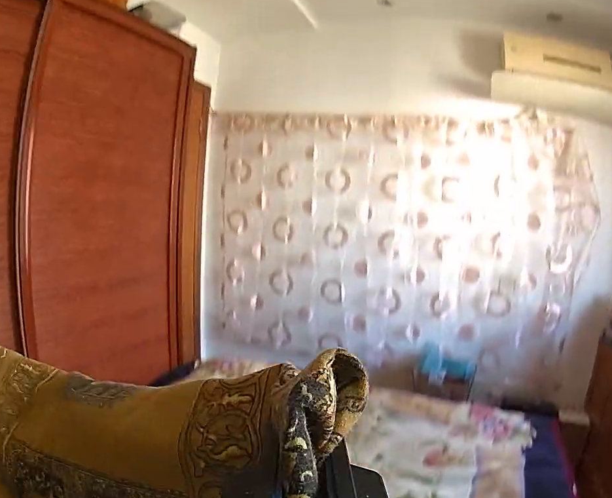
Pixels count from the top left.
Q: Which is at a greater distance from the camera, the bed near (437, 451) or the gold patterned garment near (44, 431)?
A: The bed.
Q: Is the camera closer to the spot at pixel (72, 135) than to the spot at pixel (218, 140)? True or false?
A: True.
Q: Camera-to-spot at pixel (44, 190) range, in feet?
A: Roughly 3.2 feet.
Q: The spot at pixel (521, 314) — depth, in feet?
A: Roughly 6.6 feet.
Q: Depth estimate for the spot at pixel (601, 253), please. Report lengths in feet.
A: Roughly 6.1 feet.
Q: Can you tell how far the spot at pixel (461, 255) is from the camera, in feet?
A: Roughly 7.0 feet.
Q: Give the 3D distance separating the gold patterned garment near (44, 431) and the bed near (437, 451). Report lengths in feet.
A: Roughly 4.6 feet.
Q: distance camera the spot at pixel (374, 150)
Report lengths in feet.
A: Roughly 7.4 feet.
